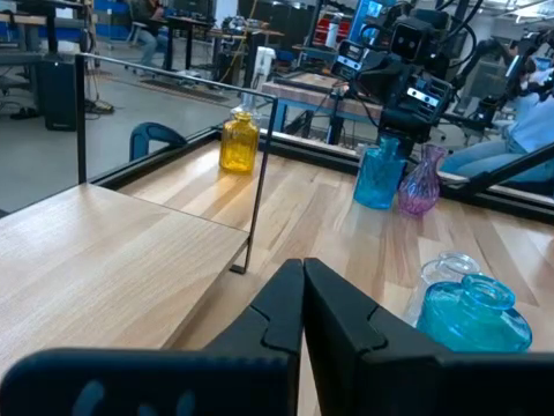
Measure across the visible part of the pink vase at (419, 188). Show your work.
Real size ~ 11.2 cm
Edge pixels: (408, 213), (440, 148)
Apparent size = sqrt((440 - 408)**2 + (213 - 148)**2) = 72 px
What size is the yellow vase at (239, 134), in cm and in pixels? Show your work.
Real size ~ 10.1 cm
Edge pixels: (236, 172), (242, 113)
Apparent size = sqrt((242 - 236)**2 + (172 - 113)**2) = 59 px
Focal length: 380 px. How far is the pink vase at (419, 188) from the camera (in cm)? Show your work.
Distance from the camera = focal length * real size / apparent size = 380 * 11.2 / 72 = 59.1 cm
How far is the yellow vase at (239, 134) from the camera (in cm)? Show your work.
Distance from the camera = focal length * real size / apparent size = 380 * 10.1 / 59 = 65.1 cm
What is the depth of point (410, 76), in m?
0.518
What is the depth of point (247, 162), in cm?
64.5
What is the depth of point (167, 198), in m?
0.520
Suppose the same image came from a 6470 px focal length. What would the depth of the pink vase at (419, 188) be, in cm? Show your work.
Distance from the camera = focal length * real size / apparent size = 6470 * 11.2 / 72 = 1006.4 cm
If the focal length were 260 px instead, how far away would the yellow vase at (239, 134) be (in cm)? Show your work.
Distance from the camera = focal length * real size / apparent size = 260 * 10.1 / 59 = 44.5 cm
